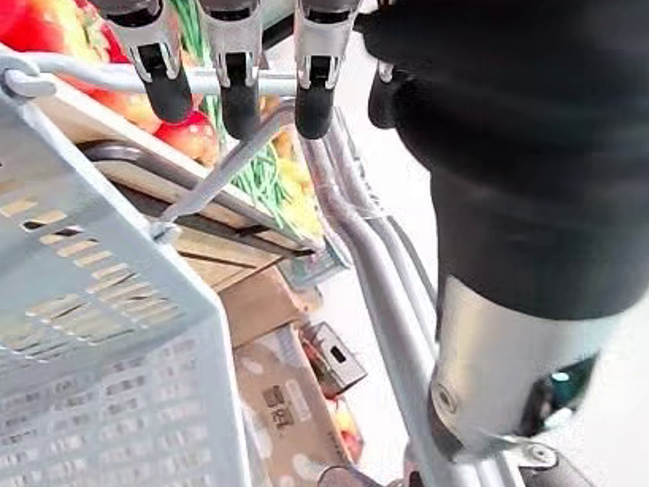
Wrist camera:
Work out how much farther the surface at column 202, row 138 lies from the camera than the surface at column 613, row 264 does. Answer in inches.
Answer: ~16.8 inches
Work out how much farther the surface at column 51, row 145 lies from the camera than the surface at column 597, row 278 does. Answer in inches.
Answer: ~4.2 inches
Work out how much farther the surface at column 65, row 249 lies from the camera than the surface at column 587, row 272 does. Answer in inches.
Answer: ~6.7 inches
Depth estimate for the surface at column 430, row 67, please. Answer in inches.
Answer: ~2.7 inches
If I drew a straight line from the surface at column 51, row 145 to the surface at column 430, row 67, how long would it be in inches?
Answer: ~6.6 inches
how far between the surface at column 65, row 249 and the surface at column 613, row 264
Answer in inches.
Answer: ~9.8 inches
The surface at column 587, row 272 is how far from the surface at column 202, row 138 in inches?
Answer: ~18.6 inches
